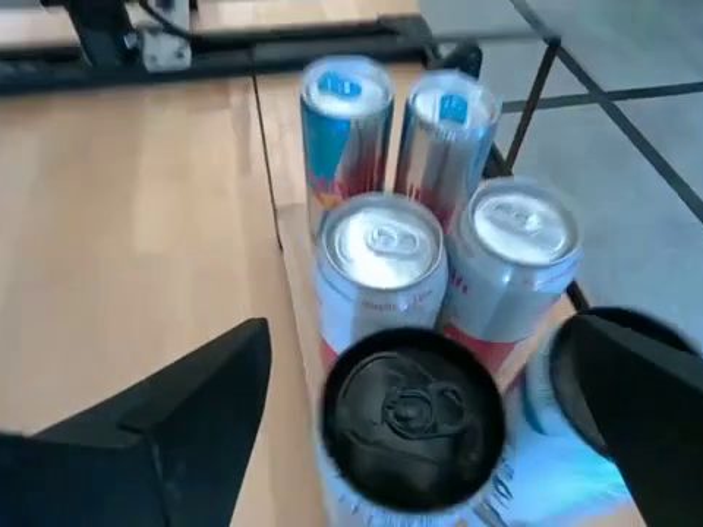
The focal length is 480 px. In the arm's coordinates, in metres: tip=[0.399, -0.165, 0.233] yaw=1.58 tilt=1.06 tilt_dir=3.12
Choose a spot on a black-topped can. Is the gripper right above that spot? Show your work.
Black-topped can: at (409, 413)
Going straight down, the gripper lands at: (400, 406)
Offset right in the image ≈ 0.003 m
Offset up in the image ≈ -0.002 m
Image right, in the arm's axes = (cos(yaw), sin(yaw)) = (cos(1.58), sin(1.58)) = (-0.009, 1.000)
Image up, in the arm's axes = (-sin(yaw), cos(yaw)) = (-1.000, -0.009)
Move = offset right × image right + offset up × image up = 0.003 × (-0.009, 1.000) + (-0.002) × (-1.000, -0.009) = (0.002, 0.003) m
New position = tip + move = (0.399, -0.165) + (0.002, 0.003) = (0.401, -0.162) m
Length of the move = √(0.002² + 0.003²) = 0.004 m
Lined up (within 0.02 m)? 0.004 < 0.02, so yes
